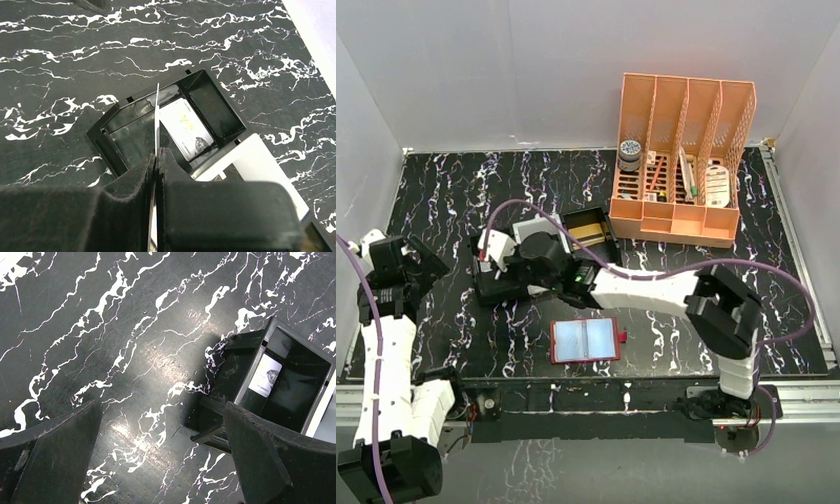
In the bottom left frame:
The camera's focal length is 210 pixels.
Looking down the gripper's axis, how far ahead of the tips is the black tray near (247, 357)? -> 0.106 meters
By how much, and which way, is the black tray near (247, 357) off to the side of the gripper? -> 0.105 meters to the right
